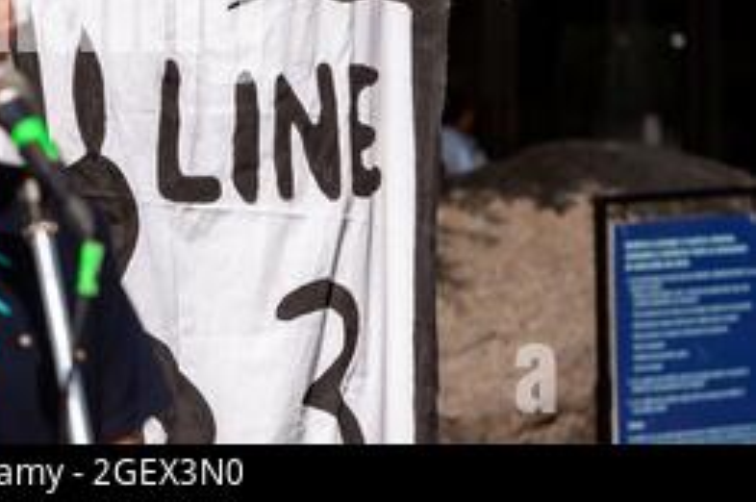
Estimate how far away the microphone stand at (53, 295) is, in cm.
469.8
